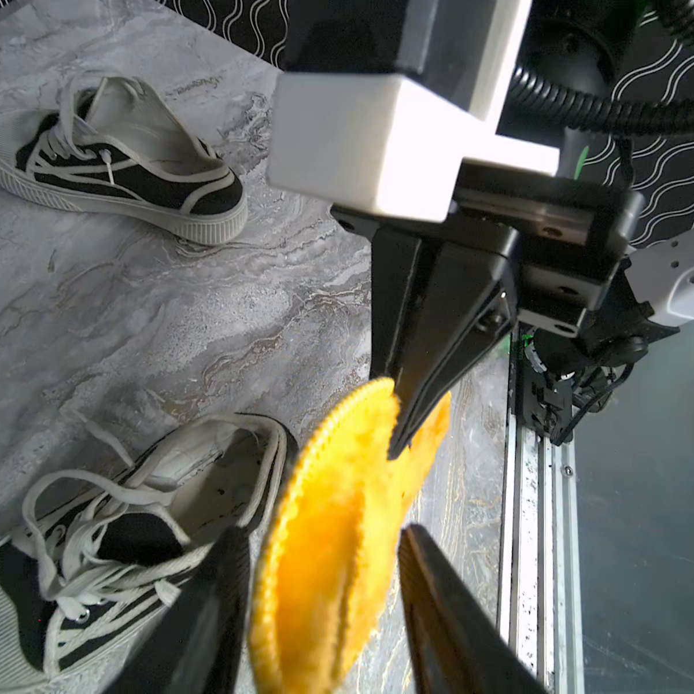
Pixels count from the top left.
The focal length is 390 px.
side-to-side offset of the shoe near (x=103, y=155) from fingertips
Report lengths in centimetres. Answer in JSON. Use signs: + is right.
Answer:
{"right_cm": -17.9}
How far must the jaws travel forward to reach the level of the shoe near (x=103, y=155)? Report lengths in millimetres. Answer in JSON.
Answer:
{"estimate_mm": 274}
